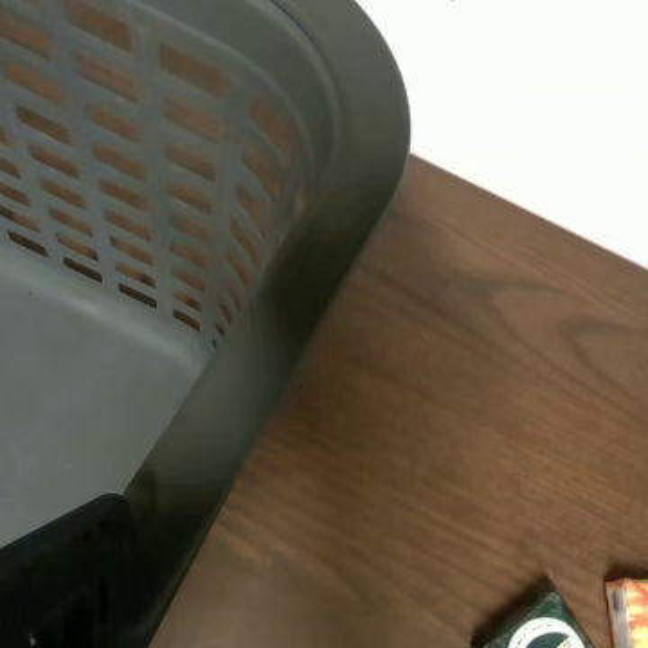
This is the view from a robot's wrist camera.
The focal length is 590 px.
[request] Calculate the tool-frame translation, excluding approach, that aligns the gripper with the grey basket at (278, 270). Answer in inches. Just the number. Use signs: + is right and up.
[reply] [-1.2, 0.9]
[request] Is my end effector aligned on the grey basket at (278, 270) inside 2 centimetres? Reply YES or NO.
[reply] NO.
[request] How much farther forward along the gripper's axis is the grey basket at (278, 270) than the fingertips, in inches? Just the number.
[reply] 2.3
